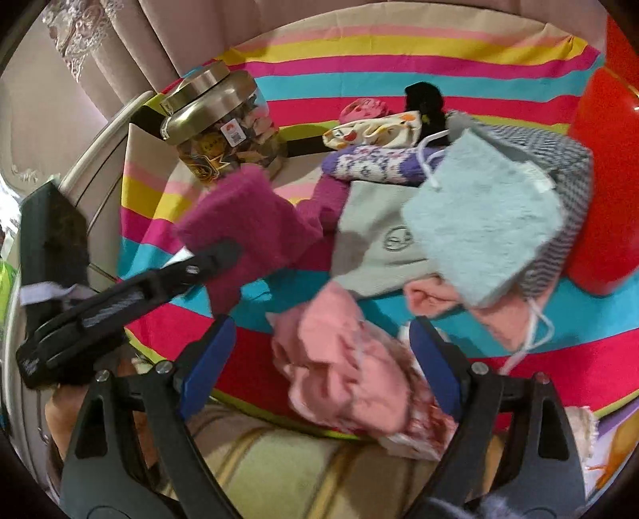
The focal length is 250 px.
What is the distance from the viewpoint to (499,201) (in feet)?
0.35

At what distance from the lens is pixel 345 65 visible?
35.4 centimetres

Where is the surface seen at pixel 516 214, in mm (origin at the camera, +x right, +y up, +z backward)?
(99, 19, -96)

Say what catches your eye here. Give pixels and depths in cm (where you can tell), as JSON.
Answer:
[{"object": "crumpled pink garment", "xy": [344, 367]}, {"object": "striped cloth", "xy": [399, 80], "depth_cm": 33.6}, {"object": "red flask", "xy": [607, 180]}, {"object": "round logo", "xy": [399, 239], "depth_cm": 18.9}, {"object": "gold lid", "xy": [211, 106], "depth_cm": 21.2}, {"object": "purple patterned sock", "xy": [376, 166], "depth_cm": 19.9}]

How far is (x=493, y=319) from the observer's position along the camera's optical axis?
13.3 cm

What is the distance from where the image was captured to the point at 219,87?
0.21 meters

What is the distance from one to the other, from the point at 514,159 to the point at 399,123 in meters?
0.16

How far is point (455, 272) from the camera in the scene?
13.2cm

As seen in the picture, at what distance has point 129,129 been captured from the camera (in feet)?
0.87

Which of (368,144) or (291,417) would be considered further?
(368,144)

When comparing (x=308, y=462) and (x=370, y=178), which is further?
(x=370, y=178)

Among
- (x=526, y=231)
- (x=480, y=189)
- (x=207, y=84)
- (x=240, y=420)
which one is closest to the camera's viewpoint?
(x=526, y=231)

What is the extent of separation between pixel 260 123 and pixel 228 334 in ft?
0.84

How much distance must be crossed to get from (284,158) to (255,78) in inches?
9.91

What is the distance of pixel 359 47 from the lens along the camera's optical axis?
1.089 ft

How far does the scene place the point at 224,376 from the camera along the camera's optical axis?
0.628 ft

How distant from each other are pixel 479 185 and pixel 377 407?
14.0 cm

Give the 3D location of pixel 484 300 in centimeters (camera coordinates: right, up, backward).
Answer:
(9.2, -2.9, -11.7)
